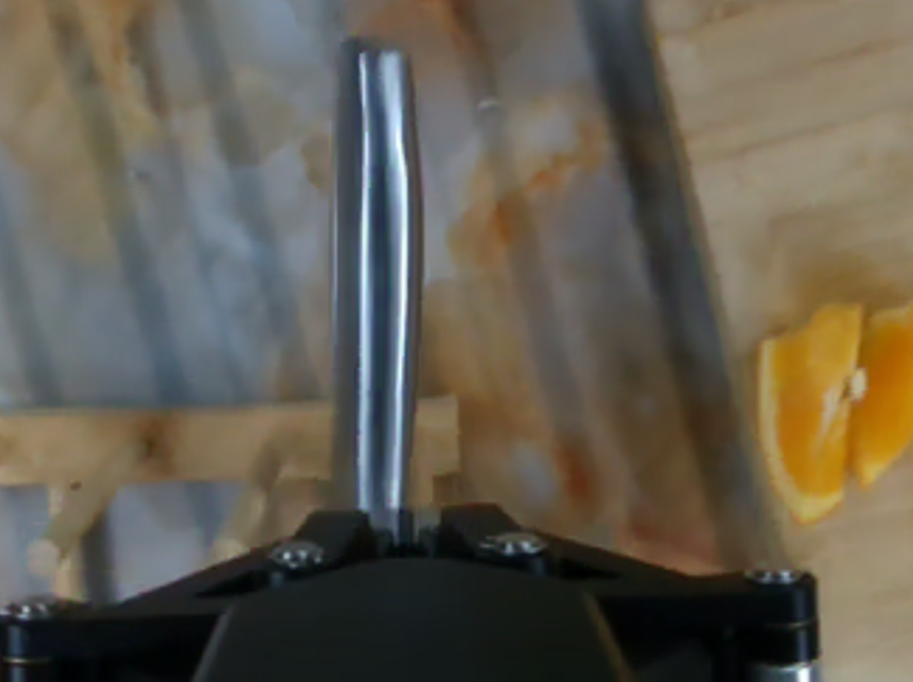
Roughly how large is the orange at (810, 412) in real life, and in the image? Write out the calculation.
Actual span ≈ 6.0 cm
Edge pixels: (810, 321), (810, 520)
Span in pixels = 520 - 321 = 199 px
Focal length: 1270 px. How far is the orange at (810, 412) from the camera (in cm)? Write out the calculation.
Distance from the camera = focal length * actual span / span in pixels = 1270 * 6.0 / 199 = 38.3 cm
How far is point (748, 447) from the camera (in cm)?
40.2
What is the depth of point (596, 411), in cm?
41.1
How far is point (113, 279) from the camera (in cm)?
41.0
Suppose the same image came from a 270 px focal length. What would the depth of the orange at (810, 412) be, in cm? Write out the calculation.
Distance from the camera = focal length * actual span / span in pixels = 270 * 6.0 / 199 = 8.1 cm
